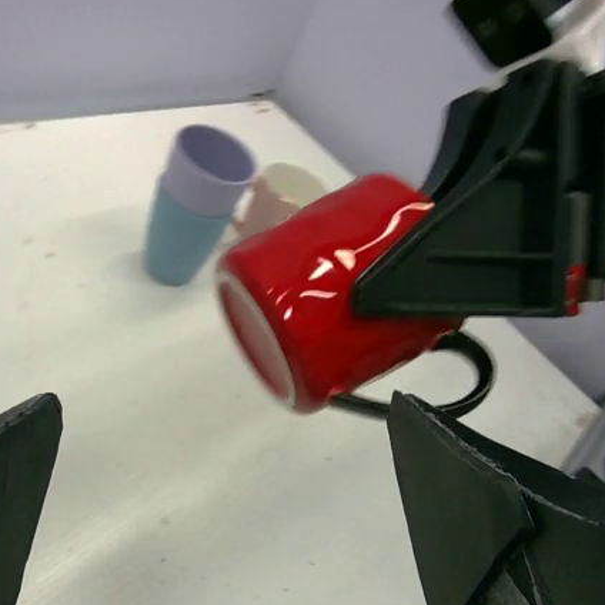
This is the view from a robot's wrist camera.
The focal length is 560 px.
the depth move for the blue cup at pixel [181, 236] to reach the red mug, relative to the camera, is closer
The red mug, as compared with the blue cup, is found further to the right in the image.
